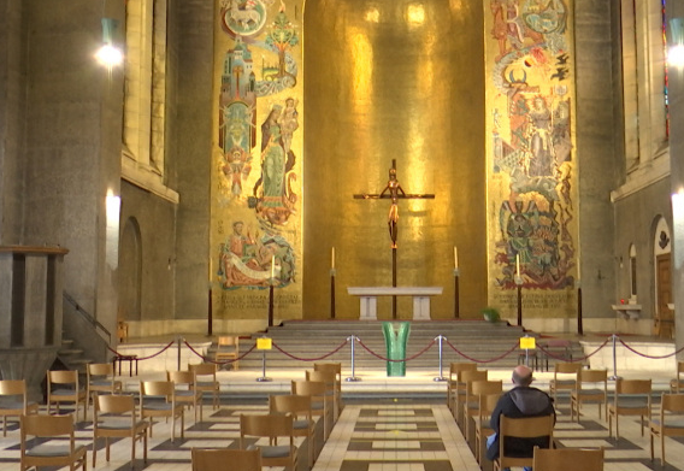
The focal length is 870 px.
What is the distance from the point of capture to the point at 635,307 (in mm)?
21339

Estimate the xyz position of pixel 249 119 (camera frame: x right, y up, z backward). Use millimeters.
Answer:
(-2563, 3227, -24463)

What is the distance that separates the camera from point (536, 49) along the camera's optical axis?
2415 centimetres

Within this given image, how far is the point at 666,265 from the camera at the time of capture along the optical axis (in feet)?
65.2

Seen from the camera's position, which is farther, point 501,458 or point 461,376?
point 461,376

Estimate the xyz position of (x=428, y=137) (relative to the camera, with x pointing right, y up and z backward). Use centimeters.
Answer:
(268, 303, -2695)

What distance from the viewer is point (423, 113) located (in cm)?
2705

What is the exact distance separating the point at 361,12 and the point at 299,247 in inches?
315

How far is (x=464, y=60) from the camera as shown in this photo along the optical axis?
25972mm

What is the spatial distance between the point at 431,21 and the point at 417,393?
1589 centimetres

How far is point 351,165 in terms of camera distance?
88.5ft

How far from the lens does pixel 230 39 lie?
2468 centimetres

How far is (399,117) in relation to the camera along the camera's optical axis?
2712cm

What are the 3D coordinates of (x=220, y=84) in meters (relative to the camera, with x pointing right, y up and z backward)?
(-3.38, 4.22, -24.59)

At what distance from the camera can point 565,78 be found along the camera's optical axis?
24009 mm

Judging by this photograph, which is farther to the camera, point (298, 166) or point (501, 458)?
point (298, 166)

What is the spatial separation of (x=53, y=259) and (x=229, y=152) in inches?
441

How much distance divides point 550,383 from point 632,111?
1202 centimetres

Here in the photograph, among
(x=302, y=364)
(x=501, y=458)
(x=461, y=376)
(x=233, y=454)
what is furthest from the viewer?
(x=302, y=364)

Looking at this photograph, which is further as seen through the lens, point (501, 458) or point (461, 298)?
point (461, 298)

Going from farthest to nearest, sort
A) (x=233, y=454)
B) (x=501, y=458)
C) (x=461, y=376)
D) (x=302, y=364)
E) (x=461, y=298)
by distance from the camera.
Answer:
(x=461, y=298) > (x=302, y=364) > (x=461, y=376) > (x=501, y=458) > (x=233, y=454)

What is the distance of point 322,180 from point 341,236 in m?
1.88

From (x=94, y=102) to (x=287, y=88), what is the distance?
346 inches
